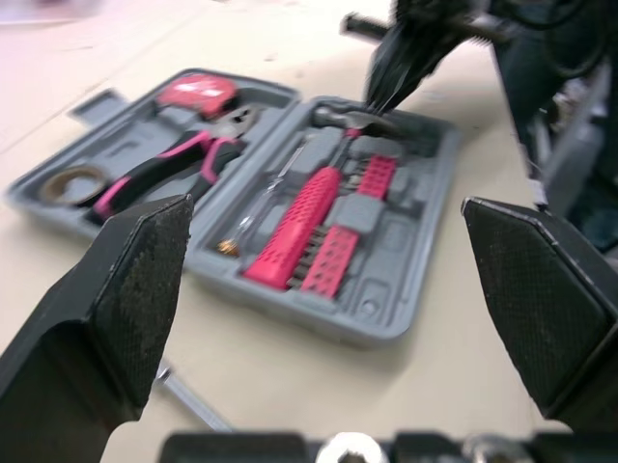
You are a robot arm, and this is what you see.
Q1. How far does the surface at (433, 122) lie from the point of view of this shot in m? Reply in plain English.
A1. The distance from the camera to the surface at (433, 122) comes out to 0.274 meters.

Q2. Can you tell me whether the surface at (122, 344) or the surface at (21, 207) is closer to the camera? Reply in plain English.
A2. Comparing the surface at (122, 344) and the surface at (21, 207), the smaller distance from the camera belongs to the surface at (122, 344).

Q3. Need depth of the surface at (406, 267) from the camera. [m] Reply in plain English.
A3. The surface at (406, 267) sits 0.205 meters from the camera.

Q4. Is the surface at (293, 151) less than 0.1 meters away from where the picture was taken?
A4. no

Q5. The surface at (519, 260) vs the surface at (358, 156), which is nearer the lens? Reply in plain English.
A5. Between the surface at (519, 260) and the surface at (358, 156), the one that comes first in depth is the surface at (519, 260).

